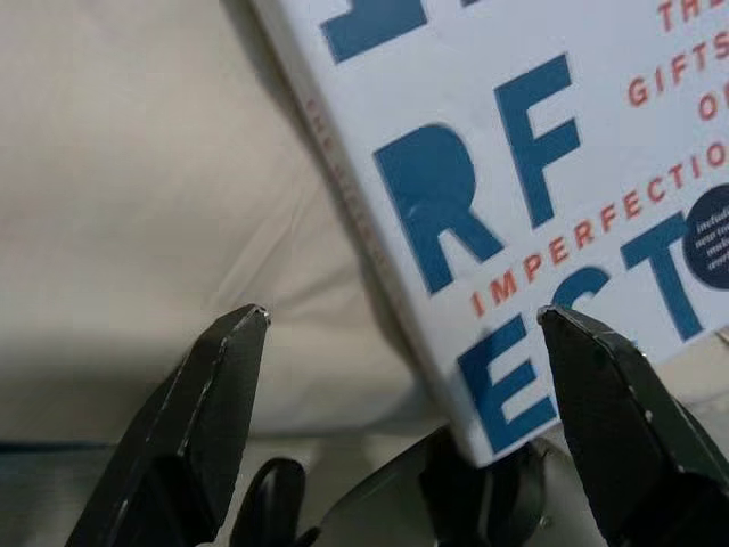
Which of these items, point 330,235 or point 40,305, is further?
point 330,235

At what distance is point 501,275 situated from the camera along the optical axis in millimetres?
117

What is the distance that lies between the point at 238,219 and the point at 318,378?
0.149 ft

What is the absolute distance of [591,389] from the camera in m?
0.086

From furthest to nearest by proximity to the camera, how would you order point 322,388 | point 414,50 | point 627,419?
point 322,388 → point 414,50 → point 627,419

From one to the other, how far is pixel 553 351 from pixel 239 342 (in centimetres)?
6.7

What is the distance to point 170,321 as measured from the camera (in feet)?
0.320

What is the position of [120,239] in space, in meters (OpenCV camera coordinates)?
(-0.049, -0.006, 0.093)

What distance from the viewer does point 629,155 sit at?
4.91 inches

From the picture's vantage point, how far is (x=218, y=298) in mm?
104

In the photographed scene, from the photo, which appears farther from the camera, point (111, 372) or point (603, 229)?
point (603, 229)

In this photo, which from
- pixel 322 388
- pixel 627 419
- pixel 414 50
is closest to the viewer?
pixel 627 419

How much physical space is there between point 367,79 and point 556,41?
0.051m

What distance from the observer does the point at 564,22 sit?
110 mm

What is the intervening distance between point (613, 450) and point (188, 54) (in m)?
0.108

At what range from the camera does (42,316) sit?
0.087 meters

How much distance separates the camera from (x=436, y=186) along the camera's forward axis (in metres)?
0.104

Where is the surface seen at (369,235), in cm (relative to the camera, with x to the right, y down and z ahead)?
(0.1, -0.8, 10.4)

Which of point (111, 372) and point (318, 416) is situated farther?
point (318, 416)

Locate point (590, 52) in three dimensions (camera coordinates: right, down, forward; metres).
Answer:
(0.054, -0.053, 0.114)

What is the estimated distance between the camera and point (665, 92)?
0.123 m

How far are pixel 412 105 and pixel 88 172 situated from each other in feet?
0.212

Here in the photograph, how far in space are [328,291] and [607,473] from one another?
7.1 cm
